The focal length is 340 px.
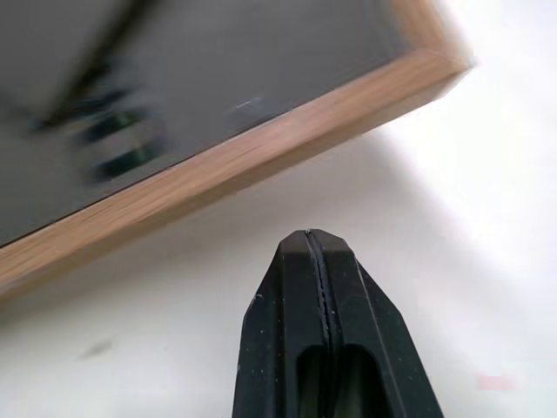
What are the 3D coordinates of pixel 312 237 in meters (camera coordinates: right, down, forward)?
(0.010, 0.007, 0.087)

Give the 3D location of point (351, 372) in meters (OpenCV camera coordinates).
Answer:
(0.014, 0.030, 0.062)

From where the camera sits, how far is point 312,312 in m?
0.064

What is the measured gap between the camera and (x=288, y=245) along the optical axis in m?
0.083

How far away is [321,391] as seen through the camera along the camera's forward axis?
0.209ft

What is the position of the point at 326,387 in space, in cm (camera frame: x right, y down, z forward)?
(1.0, 3.3, 6.3)

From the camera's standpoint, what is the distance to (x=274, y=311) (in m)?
0.067

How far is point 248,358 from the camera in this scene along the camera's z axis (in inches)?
2.37

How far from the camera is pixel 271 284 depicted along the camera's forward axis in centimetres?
7.4

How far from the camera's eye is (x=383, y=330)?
63mm

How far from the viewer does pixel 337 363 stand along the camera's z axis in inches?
2.38

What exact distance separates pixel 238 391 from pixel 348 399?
2.1 cm

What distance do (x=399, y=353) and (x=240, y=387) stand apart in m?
0.028

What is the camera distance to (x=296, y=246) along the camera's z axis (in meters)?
0.081
